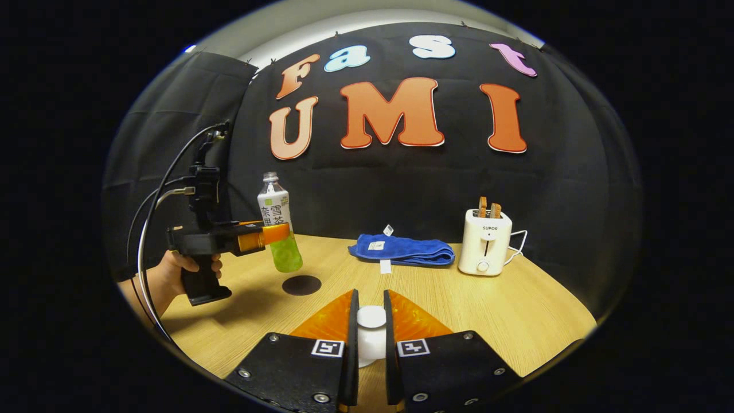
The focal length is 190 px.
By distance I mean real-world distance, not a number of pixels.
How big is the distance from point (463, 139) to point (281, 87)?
3.123ft

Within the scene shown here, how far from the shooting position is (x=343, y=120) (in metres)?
0.630

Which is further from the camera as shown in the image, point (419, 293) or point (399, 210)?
point (399, 210)

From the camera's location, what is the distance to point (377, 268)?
47.4 cm

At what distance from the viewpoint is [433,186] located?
1.886 ft

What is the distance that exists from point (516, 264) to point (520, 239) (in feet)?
0.558

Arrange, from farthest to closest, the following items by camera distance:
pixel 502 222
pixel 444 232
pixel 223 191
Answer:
pixel 223 191 > pixel 444 232 > pixel 502 222

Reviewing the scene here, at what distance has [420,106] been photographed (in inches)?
20.38

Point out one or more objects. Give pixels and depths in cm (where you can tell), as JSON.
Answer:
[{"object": "dark round coaster", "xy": [302, 285], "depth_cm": 37.5}, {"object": "white toaster", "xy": [485, 249], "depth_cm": 35.0}, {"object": "folded blue towel", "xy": [401, 250], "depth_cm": 52.4}, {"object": "white teacup lid", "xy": [371, 324], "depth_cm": 10.2}, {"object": "wooden table", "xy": [516, 310]}]

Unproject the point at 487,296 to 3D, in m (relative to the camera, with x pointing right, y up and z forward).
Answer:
(0.243, -0.198, 0.280)

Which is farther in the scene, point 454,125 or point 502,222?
point 454,125

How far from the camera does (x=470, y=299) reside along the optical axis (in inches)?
11.21

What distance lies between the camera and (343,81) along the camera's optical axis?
598 mm

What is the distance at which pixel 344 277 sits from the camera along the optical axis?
423mm

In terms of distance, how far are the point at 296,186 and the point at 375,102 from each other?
0.508 m

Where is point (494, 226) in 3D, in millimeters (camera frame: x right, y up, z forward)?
(278, -38, 336)

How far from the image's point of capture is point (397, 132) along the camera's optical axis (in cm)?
57.1

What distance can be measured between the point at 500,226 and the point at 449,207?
25.1cm
